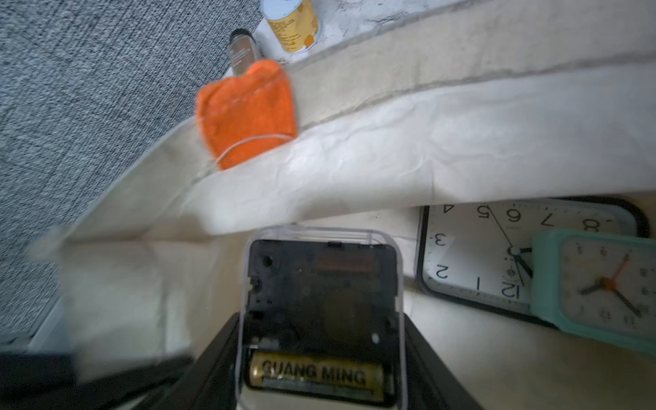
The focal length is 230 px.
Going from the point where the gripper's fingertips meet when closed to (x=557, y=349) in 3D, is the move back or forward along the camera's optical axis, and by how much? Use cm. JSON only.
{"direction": "forward", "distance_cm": 10.2}

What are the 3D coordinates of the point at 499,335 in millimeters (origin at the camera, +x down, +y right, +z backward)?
(117, 167, -212)

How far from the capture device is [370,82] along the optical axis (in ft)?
0.260

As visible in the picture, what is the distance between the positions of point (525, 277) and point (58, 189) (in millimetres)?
625

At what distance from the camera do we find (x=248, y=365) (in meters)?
0.072

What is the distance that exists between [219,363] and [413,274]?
0.224 meters

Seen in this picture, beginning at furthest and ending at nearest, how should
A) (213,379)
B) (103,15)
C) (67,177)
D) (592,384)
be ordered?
(67,177), (103,15), (592,384), (213,379)

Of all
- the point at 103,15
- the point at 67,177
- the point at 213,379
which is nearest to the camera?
the point at 213,379

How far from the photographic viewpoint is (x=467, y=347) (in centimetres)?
21.8

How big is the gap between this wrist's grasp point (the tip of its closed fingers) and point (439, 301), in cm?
18.9

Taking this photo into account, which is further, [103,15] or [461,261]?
[103,15]

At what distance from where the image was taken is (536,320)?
20.6 cm

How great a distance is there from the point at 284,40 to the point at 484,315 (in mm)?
421

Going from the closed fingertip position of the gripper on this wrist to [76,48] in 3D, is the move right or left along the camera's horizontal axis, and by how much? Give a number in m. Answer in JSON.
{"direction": "left", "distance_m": 0.322}

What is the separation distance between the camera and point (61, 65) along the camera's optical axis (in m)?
0.300

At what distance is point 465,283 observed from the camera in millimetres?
231

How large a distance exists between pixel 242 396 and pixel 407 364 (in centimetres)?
4.9

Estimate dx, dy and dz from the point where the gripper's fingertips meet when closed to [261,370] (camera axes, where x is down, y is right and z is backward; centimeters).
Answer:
(-0.2, -1.8, 2.6)

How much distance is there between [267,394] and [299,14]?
0.398 meters

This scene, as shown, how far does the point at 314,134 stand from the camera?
3.51 inches

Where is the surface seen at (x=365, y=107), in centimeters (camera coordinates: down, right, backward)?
(-3.1, 1.6, -8.2)

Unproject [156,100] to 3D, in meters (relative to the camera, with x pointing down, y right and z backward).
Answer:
(-0.155, -0.277, -0.388)

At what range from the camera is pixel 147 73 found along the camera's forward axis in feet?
1.189

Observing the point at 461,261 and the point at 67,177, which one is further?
the point at 67,177

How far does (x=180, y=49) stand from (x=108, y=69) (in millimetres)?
106

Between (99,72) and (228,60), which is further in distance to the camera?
(228,60)

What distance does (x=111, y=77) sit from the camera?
13.28 inches
